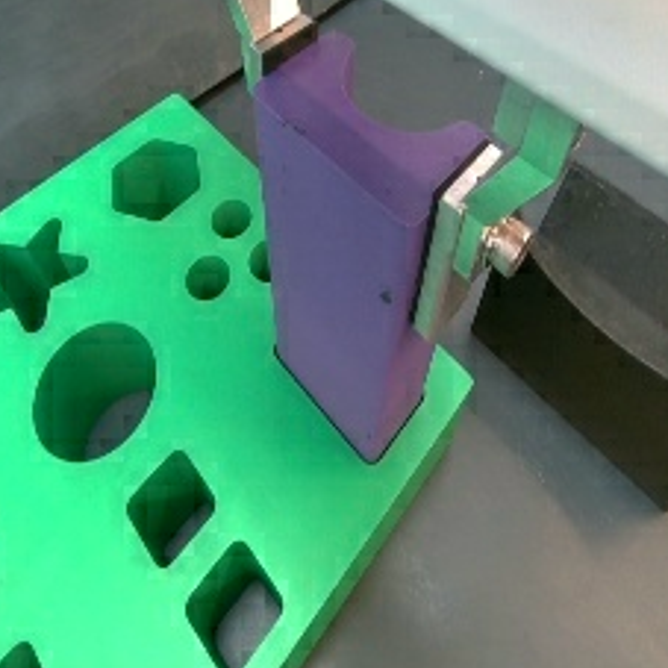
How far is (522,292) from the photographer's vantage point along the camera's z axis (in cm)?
22.7

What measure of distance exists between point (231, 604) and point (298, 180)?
0.14 m

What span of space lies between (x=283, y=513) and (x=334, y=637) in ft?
0.19

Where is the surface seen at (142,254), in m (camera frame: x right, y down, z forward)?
(-0.096, -0.030, 0.229)

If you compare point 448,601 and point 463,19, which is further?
point 448,601

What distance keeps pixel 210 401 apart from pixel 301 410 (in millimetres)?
39

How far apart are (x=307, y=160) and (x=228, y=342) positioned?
0.336 ft

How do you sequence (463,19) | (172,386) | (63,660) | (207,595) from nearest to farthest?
(463,19) < (63,660) < (207,595) < (172,386)

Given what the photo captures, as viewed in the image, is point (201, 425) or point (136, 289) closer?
point (201, 425)

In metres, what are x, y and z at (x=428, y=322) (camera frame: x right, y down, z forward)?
(0.026, -0.002, 0.126)

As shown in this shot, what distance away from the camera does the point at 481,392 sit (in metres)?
0.25

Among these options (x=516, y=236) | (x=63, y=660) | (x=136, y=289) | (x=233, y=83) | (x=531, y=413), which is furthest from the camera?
(x=233, y=83)

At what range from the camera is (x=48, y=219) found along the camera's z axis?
23.8cm

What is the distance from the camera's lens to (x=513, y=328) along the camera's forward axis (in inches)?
9.58

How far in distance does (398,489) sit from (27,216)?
0.22 meters

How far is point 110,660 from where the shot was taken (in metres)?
0.15

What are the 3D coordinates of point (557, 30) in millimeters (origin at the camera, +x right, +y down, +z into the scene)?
(32, -32, 65)

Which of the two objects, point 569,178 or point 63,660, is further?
point 569,178

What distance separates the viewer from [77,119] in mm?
312

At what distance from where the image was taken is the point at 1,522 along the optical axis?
0.17m

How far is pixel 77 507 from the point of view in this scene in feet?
0.57

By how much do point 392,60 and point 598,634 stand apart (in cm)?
33.8

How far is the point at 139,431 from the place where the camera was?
0.19 m
